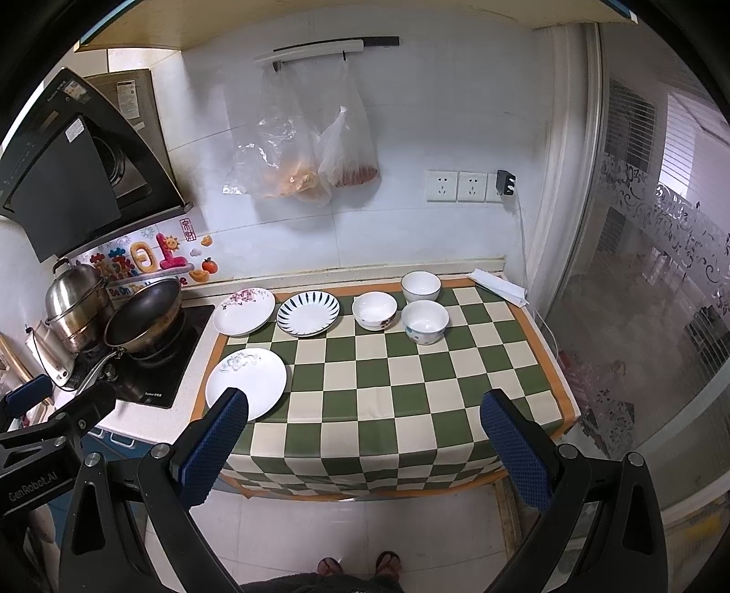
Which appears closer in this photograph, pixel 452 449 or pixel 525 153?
pixel 452 449

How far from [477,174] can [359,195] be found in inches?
12.85

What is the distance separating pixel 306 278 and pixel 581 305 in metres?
0.837

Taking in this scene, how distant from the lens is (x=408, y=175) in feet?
2.196

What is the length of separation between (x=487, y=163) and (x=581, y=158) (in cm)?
26.3

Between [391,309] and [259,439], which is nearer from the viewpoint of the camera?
[259,439]

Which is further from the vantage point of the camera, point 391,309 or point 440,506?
point 440,506

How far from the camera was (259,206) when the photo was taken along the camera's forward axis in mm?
715

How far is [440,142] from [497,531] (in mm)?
1416

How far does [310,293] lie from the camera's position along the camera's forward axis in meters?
0.814

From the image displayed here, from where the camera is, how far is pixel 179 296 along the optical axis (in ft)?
2.211

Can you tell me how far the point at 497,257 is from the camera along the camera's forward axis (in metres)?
0.844

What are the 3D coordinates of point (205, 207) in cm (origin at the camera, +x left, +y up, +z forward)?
(45.5, 29.6, 69.8)

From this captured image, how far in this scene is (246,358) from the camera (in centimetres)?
66.5

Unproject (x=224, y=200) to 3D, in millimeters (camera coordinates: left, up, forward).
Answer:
(388, 304, 692)

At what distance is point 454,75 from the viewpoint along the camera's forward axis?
477mm

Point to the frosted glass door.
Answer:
(647, 292)

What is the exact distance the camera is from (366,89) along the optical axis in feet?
1.684
